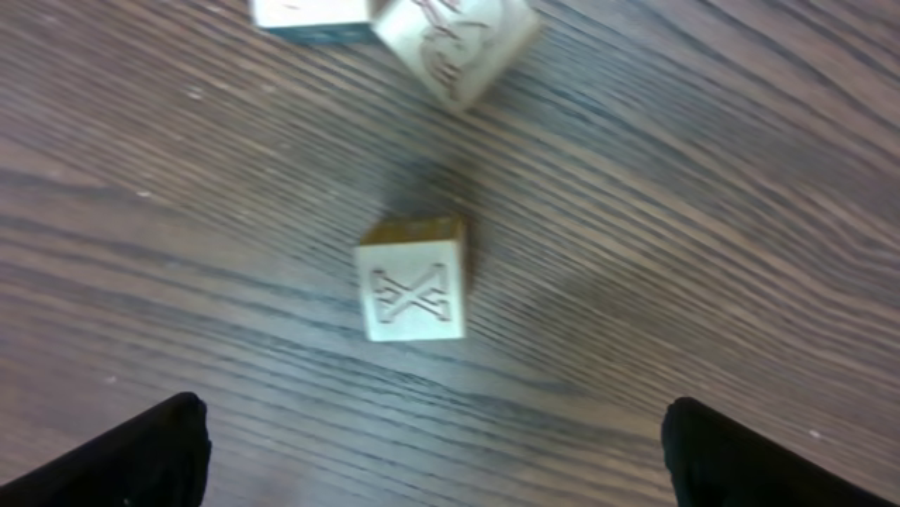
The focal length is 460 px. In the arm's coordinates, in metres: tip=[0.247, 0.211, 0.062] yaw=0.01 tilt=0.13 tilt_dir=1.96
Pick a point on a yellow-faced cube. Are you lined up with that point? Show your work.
Yellow-faced cube: pixel (411, 251)
Spot straight below the gripper: (453, 326)
Offset right in the picture ~ -0.013 m
Offset up in the picture ~ 0.023 m
Picture right, in the arm's axes = (cos(yaw), sin(yaw)) = (cos(0.01), sin(0.01)) = (1.000, 0.010)
Picture up, in the arm's axes = (-sin(yaw), cos(yaw)) = (-0.010, 1.000)
Move = offset right * picture right + offset up * picture up = -0.013 * (1.000, 0.010) + 0.023 * (-0.010, 1.000) = (-0.013, 0.023) m
Goal = tip + move = (0.247, 0.211) + (-0.013, 0.023) = (0.234, 0.234) m
Distance to move = sqrt((-0.013)**2 + 0.023**2) = 0.026 m
Lined up (within 0.02 m)? 0.026 >= 0.02, so no
